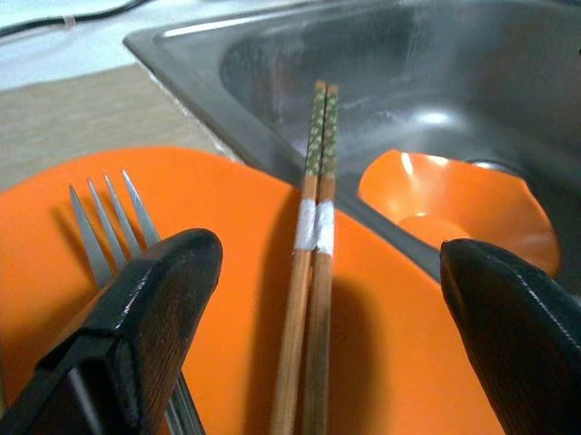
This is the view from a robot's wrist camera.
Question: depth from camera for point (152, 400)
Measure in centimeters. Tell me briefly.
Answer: Estimated at 6.7 cm.

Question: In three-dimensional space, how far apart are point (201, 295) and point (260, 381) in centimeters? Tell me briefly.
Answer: ~3.4 cm

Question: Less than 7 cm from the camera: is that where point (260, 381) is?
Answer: no

